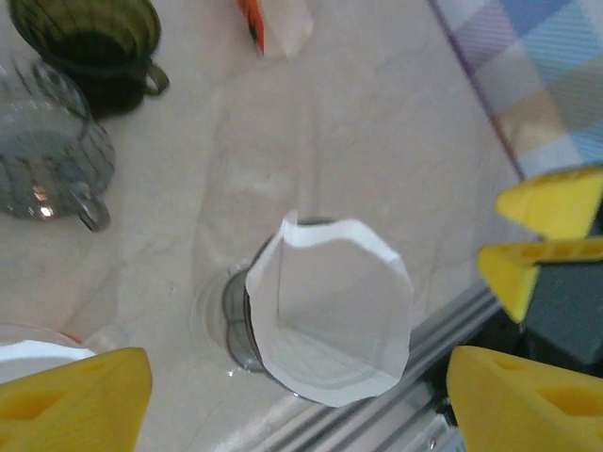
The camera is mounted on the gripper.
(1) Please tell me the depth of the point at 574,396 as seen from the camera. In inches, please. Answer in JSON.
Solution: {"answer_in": 2.7}
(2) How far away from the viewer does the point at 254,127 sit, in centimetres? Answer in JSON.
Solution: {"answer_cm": 42.6}
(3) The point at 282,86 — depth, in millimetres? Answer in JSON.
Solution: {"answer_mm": 459}
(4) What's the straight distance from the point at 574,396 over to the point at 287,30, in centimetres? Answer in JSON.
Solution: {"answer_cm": 45.5}
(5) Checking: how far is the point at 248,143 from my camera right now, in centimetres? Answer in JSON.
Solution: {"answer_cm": 41.6}
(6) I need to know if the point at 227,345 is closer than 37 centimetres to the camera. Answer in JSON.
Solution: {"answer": true}
